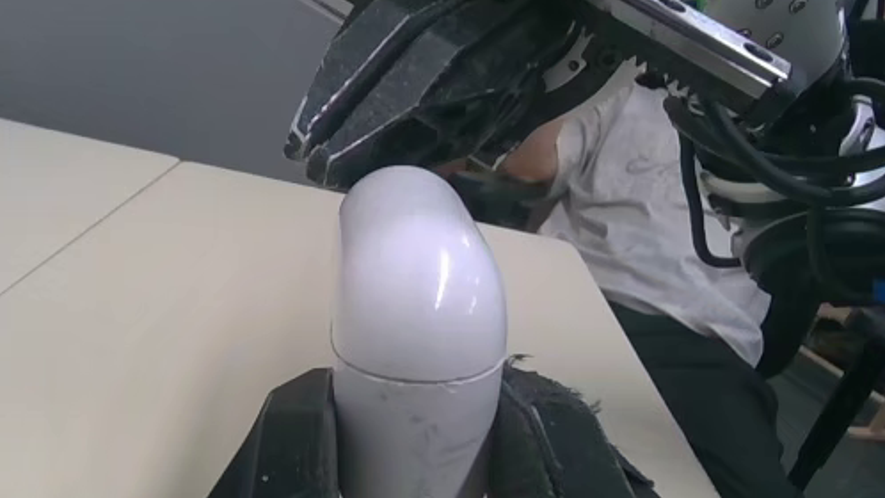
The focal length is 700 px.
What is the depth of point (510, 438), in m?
0.077
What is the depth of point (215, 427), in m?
0.296
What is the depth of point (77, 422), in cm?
28.5
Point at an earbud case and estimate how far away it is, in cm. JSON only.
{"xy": [416, 369], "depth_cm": 7.6}
